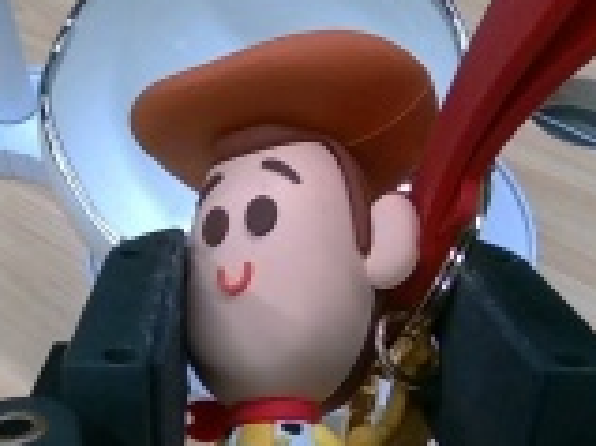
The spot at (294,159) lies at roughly 9.5 centimeters from the camera.
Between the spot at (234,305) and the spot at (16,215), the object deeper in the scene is the spot at (16,215).
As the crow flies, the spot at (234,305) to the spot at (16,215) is 26.5 centimeters.
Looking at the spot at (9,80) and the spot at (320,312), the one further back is the spot at (9,80).
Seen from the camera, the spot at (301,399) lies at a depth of 9.0 centimeters.
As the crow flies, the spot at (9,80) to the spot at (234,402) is 28.1 centimeters.
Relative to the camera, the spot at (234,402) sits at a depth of 9.1 centimeters.
